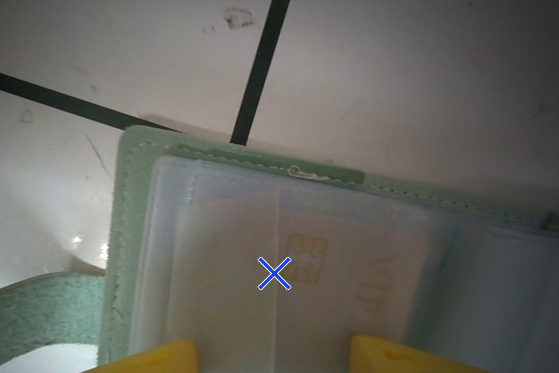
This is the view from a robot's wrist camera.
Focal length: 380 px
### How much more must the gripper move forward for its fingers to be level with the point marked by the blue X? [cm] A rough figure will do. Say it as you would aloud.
one centimetre

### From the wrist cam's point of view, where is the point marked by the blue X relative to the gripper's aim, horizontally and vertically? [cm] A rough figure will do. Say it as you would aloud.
right by zero centimetres, up by two centimetres

